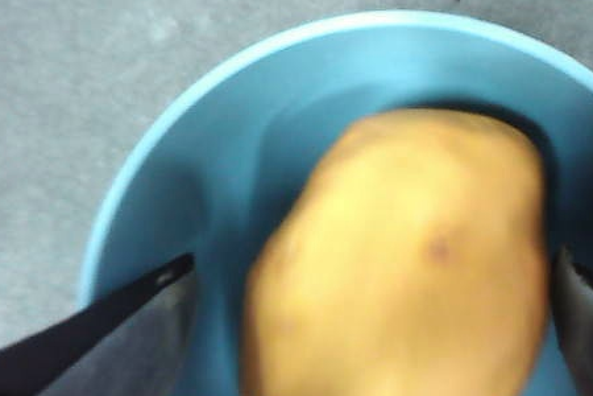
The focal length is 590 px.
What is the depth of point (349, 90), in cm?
13.5
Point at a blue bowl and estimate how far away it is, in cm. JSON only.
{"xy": [208, 145], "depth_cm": 12.9}
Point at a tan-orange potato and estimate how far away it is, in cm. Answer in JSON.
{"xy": [397, 289], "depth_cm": 10.8}
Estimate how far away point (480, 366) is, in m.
0.11
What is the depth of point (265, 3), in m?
0.18
